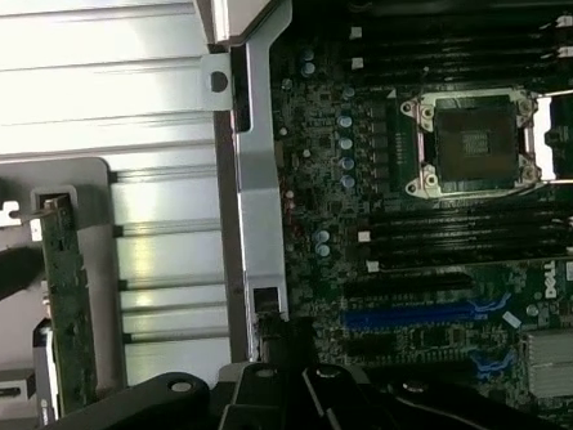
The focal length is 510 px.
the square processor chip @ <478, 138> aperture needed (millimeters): 59
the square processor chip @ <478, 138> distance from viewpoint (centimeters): 35
